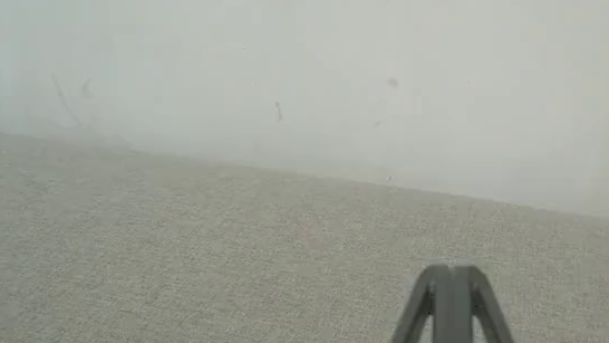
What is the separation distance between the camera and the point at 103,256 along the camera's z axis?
0.38m

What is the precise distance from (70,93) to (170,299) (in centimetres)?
45.5

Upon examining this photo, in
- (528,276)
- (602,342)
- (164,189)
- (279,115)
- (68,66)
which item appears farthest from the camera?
(68,66)

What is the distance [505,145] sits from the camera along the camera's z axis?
21.13 inches

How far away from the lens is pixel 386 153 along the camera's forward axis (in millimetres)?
597

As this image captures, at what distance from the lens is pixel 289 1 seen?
554mm

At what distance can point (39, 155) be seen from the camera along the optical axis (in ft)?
1.76

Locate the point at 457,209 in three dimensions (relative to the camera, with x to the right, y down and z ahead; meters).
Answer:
(0.117, 0.030, 0.419)

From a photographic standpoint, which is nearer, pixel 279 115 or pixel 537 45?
pixel 537 45

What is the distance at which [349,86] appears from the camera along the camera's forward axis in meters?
0.57

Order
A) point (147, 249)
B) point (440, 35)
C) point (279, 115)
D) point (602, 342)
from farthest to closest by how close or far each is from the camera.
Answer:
point (279, 115)
point (440, 35)
point (147, 249)
point (602, 342)

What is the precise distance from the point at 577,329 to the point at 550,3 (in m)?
0.30

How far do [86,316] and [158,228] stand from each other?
3.48 inches

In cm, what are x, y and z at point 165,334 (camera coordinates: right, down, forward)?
(-7.1, 8.6, 31.0)

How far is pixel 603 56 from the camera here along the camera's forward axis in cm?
45.6

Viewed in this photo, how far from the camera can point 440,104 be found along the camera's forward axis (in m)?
0.54

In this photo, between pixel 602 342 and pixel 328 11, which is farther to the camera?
pixel 328 11

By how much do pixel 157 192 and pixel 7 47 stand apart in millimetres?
372

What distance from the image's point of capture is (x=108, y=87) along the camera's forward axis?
27.33 inches

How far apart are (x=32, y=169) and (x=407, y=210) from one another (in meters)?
0.30

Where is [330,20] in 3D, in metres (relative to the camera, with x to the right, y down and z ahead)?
(0.026, -0.143, 0.547)

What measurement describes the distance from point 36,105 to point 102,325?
501 millimetres

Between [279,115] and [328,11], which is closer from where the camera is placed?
[328,11]
